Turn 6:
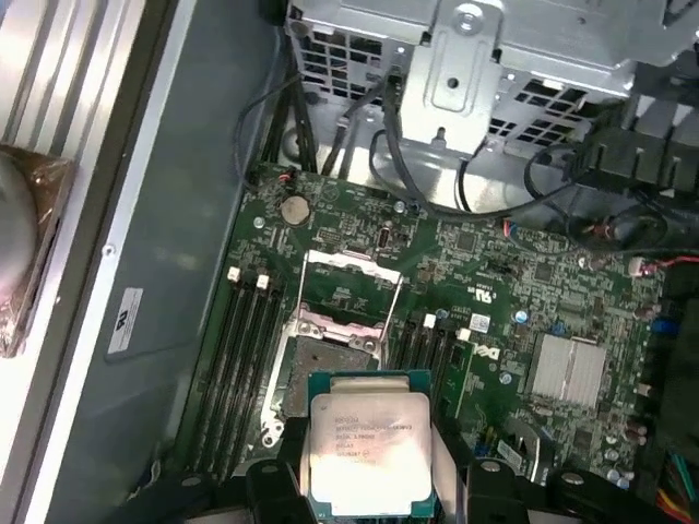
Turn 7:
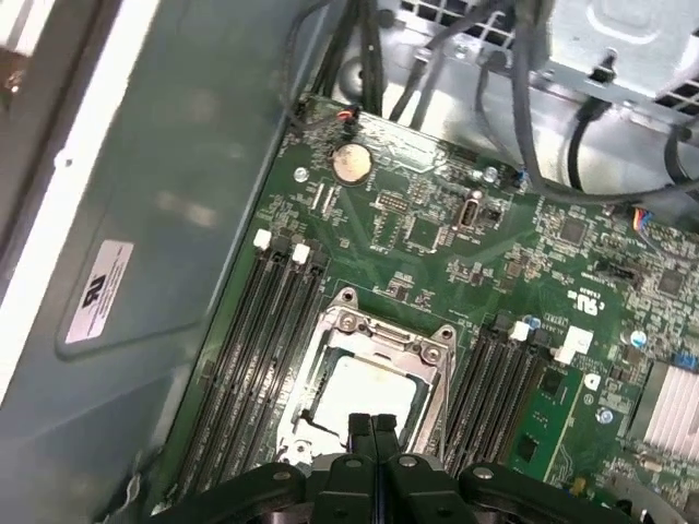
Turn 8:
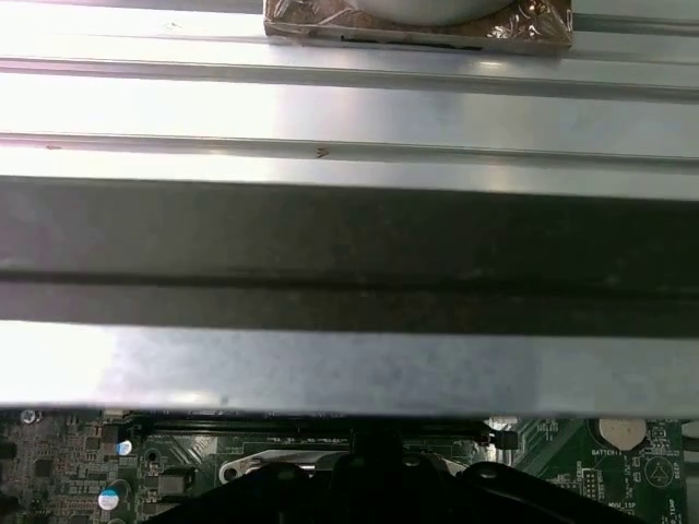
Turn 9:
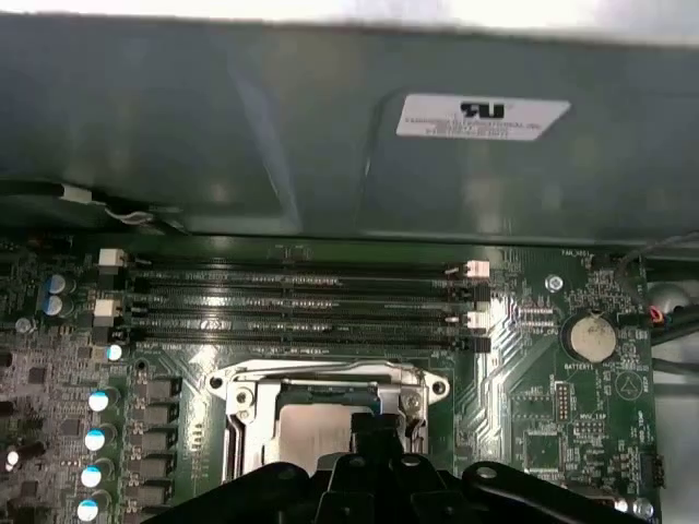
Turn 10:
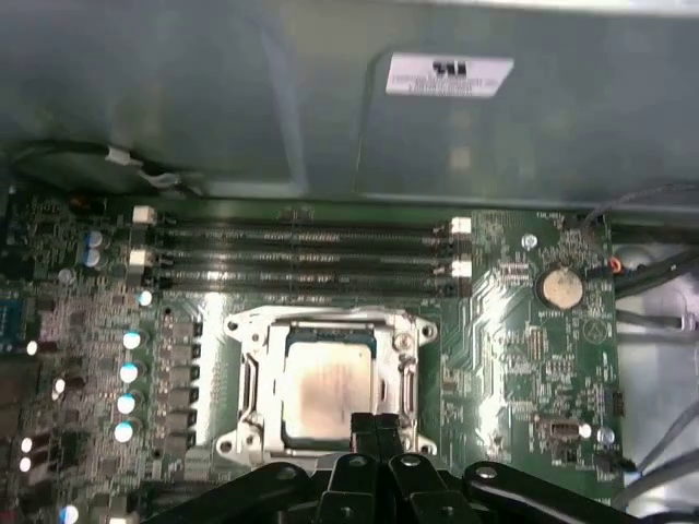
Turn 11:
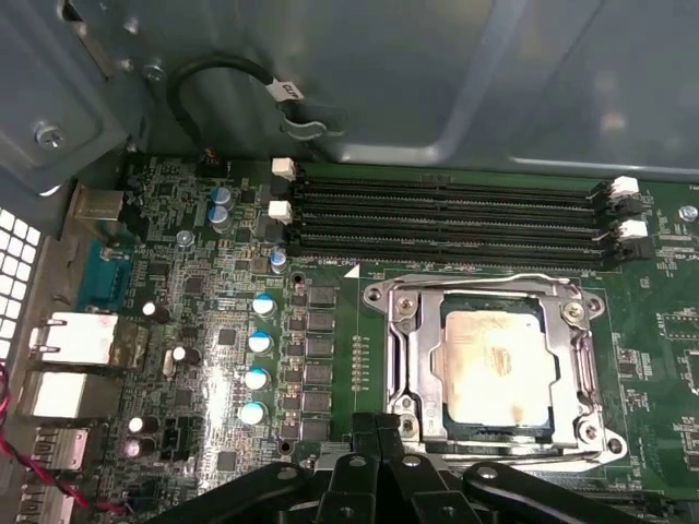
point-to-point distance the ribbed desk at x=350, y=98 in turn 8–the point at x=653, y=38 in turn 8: 17.0 cm
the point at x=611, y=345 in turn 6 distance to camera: 30.0 cm
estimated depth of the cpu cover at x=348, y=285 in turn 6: 30.7 cm
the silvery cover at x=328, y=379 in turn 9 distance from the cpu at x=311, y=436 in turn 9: 2.4 cm
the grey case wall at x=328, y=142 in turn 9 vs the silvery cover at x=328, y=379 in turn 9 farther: The silvery cover
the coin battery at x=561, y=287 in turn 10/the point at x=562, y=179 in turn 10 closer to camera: The point at x=562, y=179 in turn 10
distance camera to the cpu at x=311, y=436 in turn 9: 17.3 cm
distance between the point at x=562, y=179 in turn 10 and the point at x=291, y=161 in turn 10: 11.5 cm
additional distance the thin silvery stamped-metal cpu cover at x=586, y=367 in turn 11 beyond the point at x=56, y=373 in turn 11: 3.0 cm
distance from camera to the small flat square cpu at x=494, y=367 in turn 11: 16.7 cm
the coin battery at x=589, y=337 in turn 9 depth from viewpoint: 18.4 cm
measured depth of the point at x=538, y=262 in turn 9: 19.4 cm
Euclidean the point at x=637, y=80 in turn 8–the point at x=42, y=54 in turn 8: 31.1 cm
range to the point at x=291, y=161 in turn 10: 17.6 cm
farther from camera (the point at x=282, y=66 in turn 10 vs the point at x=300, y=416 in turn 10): The point at x=300, y=416 in turn 10
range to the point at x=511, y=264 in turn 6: 30.6 cm
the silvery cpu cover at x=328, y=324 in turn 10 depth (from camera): 20.7 cm
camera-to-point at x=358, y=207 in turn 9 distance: 14.9 cm
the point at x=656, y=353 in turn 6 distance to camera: 29.5 cm
